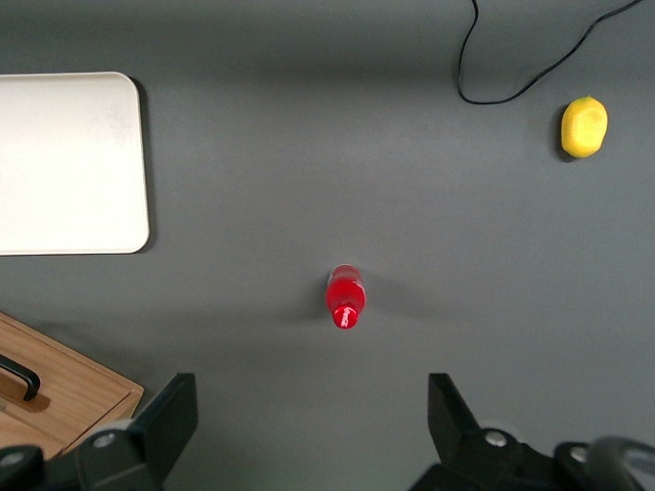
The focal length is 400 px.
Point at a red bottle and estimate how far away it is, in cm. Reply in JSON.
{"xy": [344, 296], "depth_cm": 46.4}
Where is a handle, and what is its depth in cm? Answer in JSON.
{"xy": [10, 365], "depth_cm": 50.1}
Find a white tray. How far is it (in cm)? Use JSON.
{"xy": [72, 150], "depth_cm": 59.5}
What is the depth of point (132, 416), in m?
0.63
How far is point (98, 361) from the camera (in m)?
0.64
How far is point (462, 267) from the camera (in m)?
0.61
